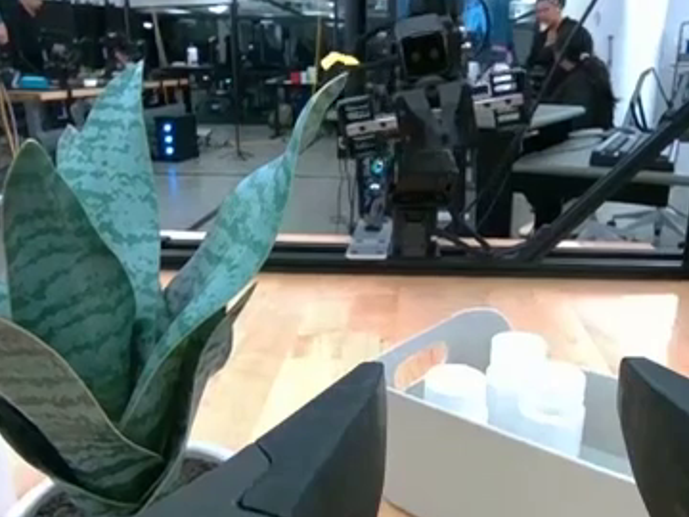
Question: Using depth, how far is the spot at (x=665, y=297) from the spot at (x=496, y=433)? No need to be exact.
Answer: 49 cm

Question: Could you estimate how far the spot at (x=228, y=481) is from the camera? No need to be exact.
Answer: 7 cm

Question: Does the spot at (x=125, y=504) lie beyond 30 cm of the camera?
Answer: No

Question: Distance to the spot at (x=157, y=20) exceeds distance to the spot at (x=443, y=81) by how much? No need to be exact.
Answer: 435 cm

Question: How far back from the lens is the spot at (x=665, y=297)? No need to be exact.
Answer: 68 cm

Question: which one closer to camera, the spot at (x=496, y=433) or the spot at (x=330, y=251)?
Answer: The spot at (x=496, y=433)

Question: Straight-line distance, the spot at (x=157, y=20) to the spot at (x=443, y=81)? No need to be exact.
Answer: 487 cm

